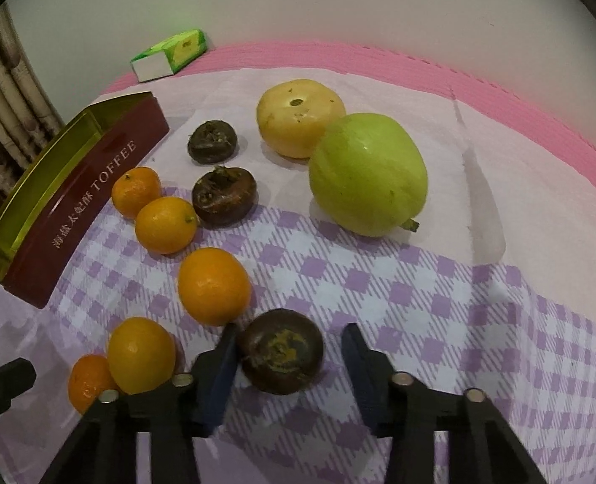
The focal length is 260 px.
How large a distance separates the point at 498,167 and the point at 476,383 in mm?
198

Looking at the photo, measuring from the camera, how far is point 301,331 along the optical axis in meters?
0.105

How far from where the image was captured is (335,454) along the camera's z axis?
9.1 cm

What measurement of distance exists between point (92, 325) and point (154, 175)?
0.382 ft

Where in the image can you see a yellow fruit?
(300, 117)

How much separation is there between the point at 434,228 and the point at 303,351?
0.381 ft

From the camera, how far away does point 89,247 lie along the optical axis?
0.162 metres

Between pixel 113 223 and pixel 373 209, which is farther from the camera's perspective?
pixel 113 223

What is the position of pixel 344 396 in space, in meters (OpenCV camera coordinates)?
(0.023, 0.073, 0.107)

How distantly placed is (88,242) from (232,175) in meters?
0.139

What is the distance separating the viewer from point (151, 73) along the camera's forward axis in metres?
0.355

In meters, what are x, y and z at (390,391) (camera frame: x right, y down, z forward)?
(0.030, 0.048, 0.070)

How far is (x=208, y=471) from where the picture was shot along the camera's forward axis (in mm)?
86

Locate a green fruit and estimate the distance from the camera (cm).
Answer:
(367, 173), 11.0 cm

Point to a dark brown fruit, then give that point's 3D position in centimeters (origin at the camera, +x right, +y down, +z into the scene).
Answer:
(280, 350), at (-0.7, 4.4, 10.0)

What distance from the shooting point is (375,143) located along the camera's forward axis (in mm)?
109

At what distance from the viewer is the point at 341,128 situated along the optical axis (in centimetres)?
11.9

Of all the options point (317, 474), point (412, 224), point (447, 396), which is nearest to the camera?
point (447, 396)

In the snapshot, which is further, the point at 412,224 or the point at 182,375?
the point at 412,224

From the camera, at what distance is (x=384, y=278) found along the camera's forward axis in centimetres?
13.9
